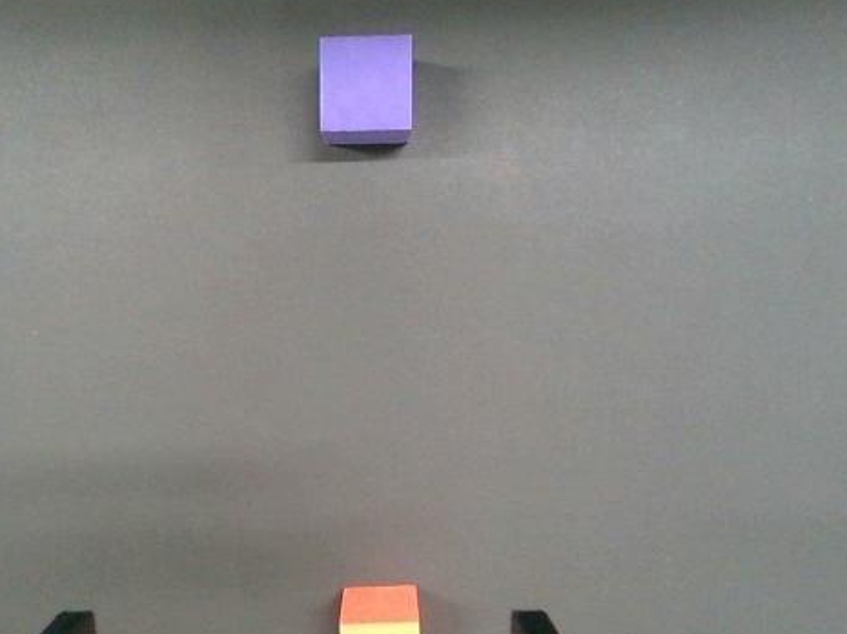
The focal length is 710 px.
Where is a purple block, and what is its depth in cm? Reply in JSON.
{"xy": [365, 70], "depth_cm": 46.1}
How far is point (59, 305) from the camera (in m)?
0.560
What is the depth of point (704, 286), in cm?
52.6
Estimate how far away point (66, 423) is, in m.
0.578
